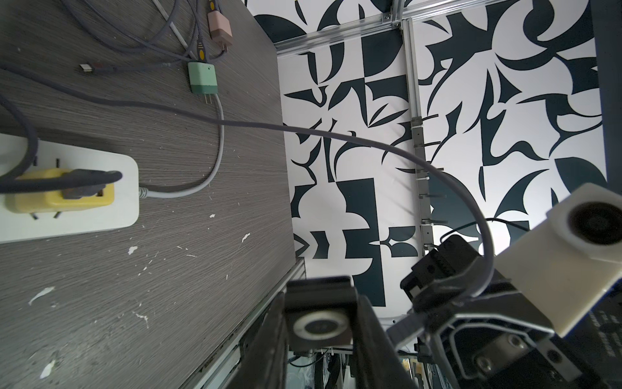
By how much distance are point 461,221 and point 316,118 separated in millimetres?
586

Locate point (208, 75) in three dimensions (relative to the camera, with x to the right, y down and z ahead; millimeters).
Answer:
(-185, -178, 370)

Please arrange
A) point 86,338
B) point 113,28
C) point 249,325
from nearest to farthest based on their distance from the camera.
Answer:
point 86,338
point 113,28
point 249,325

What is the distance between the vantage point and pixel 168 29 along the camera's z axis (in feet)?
1.096

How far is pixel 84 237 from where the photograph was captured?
215mm

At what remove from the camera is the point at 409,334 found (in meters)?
0.104

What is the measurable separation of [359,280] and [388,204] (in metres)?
0.281

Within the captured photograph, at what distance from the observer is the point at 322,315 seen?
0.253 feet

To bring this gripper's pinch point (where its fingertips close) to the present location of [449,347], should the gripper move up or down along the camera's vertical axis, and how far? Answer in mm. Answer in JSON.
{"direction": "down", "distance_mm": 29}

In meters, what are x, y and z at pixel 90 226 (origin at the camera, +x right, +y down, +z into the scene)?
(-0.207, 0.033, 0.198)

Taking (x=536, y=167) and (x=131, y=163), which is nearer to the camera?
(x=131, y=163)

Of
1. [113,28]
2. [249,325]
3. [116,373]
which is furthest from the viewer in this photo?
[249,325]

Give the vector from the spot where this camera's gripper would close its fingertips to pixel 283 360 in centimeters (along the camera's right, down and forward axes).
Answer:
(-1.2, 0.6, -2.0)

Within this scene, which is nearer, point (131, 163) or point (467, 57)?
point (131, 163)

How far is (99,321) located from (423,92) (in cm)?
85.9

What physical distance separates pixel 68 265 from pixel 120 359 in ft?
0.373

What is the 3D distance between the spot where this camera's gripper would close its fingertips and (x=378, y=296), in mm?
784

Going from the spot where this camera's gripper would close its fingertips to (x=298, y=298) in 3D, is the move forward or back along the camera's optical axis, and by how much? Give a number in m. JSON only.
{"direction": "back", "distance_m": 0.018}

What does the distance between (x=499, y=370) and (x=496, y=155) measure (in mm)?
727

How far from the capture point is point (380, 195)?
758mm

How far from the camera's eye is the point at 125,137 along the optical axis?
25.9 cm

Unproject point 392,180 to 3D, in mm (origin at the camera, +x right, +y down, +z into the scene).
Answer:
(260, -21, 746)

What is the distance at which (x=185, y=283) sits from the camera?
0.325m

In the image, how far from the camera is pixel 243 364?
0.059 metres

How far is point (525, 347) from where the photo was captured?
4.82 inches

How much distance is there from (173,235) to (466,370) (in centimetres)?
34.9

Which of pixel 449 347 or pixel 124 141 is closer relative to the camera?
pixel 449 347
